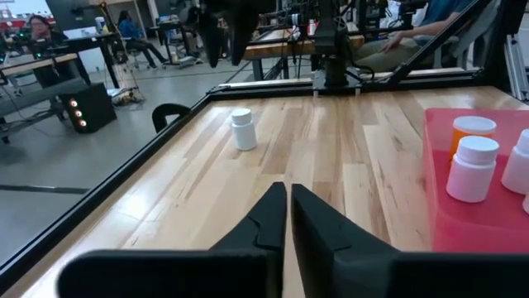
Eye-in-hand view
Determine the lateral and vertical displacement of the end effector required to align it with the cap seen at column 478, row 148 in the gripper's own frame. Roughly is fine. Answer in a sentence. The gripper should go 22 centimetres to the right and 4 centimetres down.
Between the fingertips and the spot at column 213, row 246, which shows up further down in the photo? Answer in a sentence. The spot at column 213, row 246 is further down in the photo.
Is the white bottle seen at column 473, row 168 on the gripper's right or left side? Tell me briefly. Right for the white bottle seen at column 473, row 168.
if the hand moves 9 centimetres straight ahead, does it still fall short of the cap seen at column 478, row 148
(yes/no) yes
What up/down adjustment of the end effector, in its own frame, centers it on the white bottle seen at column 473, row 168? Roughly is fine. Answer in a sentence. It's 6 centimetres down in the gripper's frame.
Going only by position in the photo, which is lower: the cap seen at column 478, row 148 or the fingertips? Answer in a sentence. In the photo, the fingertips appear lower than the cap seen at column 478, row 148.
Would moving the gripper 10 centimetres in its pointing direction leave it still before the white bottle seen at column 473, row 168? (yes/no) yes
